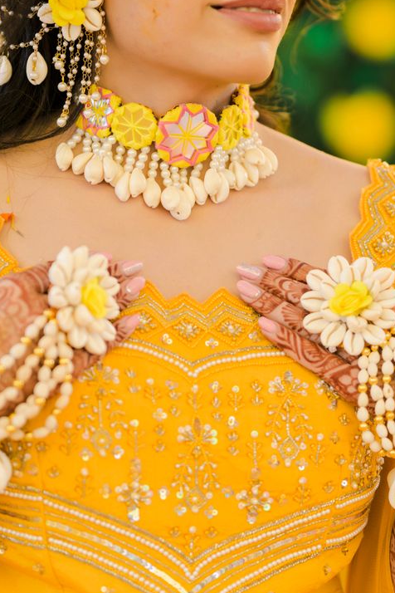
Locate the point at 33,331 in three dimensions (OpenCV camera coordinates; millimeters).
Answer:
(-183, 39, 1534)

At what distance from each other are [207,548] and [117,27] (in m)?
0.69

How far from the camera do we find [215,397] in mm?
1641

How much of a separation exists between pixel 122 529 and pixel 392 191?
62cm

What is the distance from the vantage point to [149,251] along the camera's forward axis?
1.76 meters

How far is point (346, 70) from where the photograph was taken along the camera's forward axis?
313 cm

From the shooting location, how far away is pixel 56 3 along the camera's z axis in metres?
1.84

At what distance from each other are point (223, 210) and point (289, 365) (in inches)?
9.8

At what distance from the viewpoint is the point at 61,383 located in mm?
1580

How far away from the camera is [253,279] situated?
5.67ft

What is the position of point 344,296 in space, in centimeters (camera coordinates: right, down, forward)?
(18, 0, 166)

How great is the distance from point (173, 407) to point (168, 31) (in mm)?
483

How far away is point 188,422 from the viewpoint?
1.63 metres

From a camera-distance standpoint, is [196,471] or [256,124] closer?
[196,471]

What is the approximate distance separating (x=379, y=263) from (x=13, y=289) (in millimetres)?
517

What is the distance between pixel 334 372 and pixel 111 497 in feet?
1.02

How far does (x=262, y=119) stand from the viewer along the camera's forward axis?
223 cm

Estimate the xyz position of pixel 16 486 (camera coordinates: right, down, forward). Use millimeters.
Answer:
(-212, 222, 1613)

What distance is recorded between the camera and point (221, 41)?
1728 millimetres
